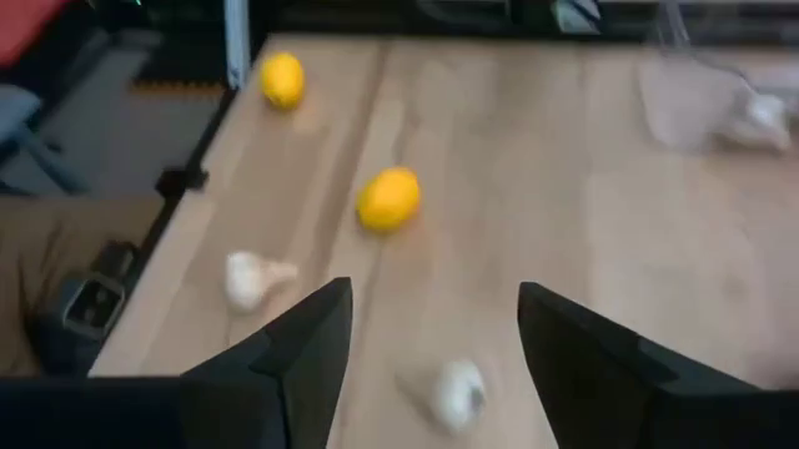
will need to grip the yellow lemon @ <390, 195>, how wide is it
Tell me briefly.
A grasp on the yellow lemon @ <390, 195> requires a jaw opening of about 6.6 centimeters.
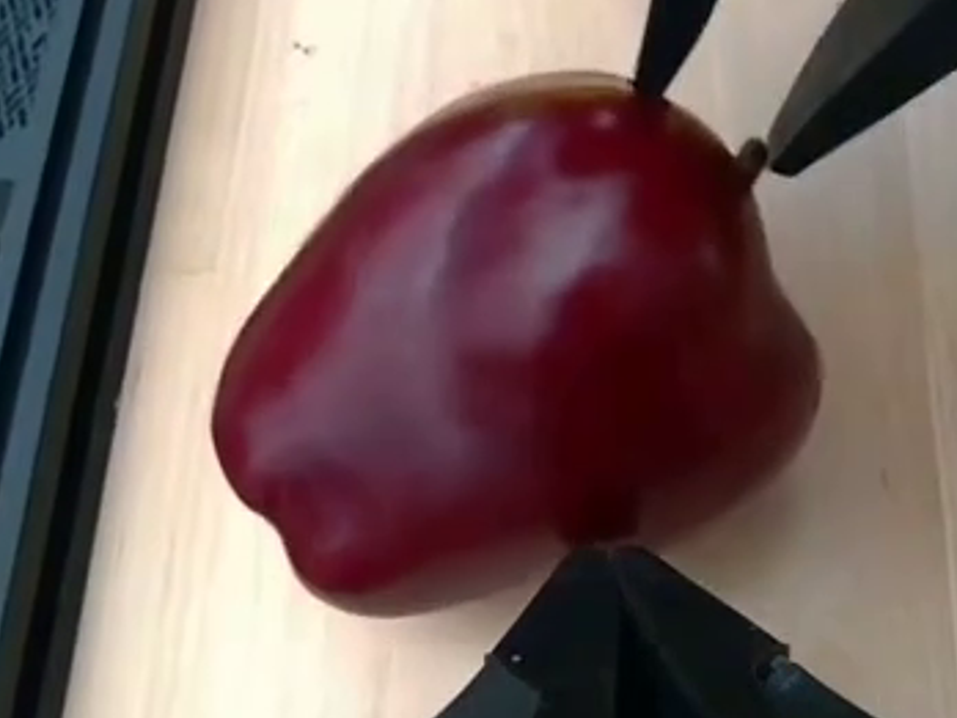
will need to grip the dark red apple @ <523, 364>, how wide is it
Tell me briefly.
A grasp on the dark red apple @ <523, 364> requires a jaw opening of about 7.8 centimeters.
